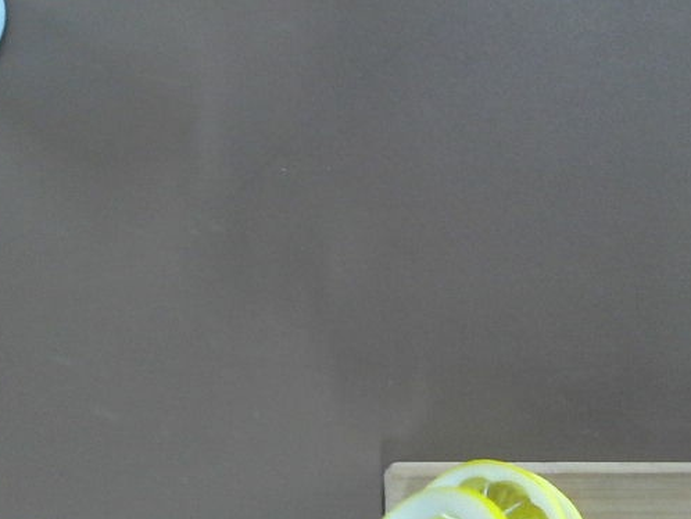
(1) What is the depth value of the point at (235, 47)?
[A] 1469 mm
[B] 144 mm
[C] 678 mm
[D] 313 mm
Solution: [D] 313 mm
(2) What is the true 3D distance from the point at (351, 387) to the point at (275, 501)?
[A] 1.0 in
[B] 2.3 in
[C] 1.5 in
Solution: [B] 2.3 in
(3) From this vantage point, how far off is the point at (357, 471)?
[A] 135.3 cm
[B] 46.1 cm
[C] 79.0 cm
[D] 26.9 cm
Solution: [D] 26.9 cm
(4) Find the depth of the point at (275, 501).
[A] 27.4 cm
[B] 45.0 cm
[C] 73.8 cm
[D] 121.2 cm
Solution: [A] 27.4 cm
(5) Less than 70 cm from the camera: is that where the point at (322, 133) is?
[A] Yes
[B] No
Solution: [A] Yes
